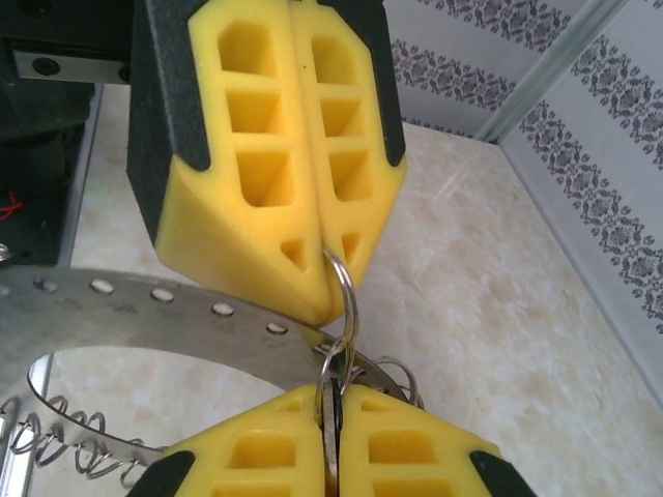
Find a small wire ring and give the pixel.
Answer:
(348, 296)

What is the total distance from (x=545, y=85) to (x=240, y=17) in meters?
0.875

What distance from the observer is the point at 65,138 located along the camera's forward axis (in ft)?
1.310

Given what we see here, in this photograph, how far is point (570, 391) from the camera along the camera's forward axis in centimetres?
49.6

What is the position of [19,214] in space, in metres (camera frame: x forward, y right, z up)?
(0.347, -0.269, 0.033)

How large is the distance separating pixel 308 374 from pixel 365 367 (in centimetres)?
1.7

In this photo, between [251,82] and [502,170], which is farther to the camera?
[502,170]

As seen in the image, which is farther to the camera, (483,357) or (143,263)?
(483,357)

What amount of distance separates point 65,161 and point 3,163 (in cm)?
5.8

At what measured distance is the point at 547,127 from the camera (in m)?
0.782

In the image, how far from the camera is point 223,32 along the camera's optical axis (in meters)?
0.070

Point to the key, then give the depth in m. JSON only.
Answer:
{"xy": [332, 434], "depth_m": 0.072}

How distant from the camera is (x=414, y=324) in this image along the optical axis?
1.515 ft

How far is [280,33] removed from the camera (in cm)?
7.6

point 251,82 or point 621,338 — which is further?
point 621,338

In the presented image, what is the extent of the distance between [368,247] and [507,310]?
0.513m

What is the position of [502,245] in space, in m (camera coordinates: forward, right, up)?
(0.624, 0.263, 0.011)

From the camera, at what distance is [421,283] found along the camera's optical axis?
504 mm

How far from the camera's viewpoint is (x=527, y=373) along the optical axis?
487mm
